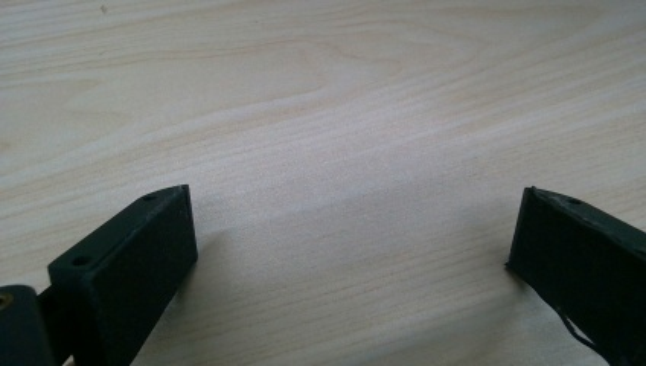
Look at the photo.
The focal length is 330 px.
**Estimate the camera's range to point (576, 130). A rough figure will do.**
The camera is 12 cm from point (576, 130).

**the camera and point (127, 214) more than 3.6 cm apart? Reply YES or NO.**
YES.

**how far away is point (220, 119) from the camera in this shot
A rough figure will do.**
12 cm or so.

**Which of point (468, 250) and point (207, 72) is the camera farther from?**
It would be point (207, 72).

